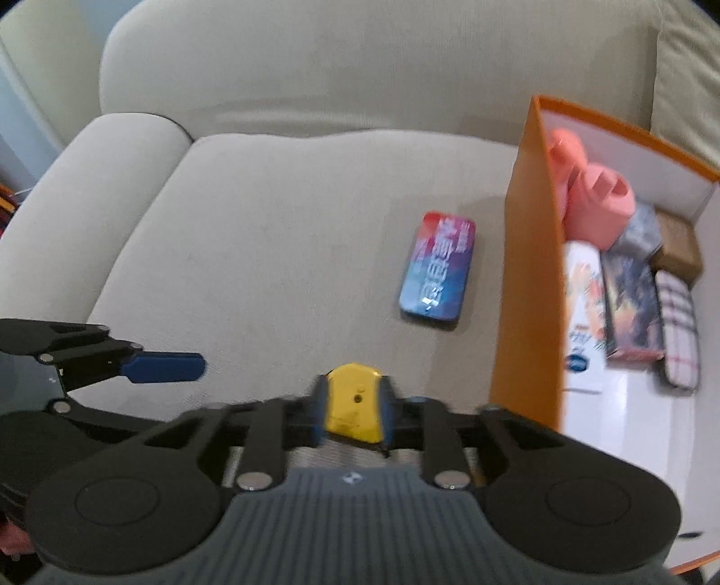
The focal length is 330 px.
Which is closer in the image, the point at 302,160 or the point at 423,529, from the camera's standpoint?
the point at 423,529

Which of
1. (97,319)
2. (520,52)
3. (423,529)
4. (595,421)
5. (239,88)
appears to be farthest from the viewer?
(239,88)

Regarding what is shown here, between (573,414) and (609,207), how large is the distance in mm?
161

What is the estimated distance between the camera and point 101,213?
0.348 meters

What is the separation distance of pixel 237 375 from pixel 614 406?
307mm

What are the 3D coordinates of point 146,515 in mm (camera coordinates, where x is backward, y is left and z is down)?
(-40, 35, 37)

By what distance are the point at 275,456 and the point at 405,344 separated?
7.40 inches

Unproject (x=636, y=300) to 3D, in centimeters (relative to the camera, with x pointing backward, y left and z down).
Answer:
(-20.7, -24.5, -0.1)

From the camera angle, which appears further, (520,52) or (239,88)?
(239,88)

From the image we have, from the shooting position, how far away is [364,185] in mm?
330

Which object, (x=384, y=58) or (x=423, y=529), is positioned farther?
(x=384, y=58)

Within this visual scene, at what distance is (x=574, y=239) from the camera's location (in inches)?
9.08

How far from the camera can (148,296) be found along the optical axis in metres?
0.302

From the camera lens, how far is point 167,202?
37.3cm

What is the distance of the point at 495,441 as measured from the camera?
0.068m

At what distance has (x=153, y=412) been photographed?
9.74 inches

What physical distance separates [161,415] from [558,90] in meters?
0.528

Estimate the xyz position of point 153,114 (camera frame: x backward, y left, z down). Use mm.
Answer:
(-412, 327, -308)

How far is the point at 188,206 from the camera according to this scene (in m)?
0.358

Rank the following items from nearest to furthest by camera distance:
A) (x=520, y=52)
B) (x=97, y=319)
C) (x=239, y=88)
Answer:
1. (x=520, y=52)
2. (x=97, y=319)
3. (x=239, y=88)

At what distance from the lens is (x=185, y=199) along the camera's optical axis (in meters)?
0.368

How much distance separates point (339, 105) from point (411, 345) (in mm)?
304

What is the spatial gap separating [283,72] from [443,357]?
37.5 centimetres
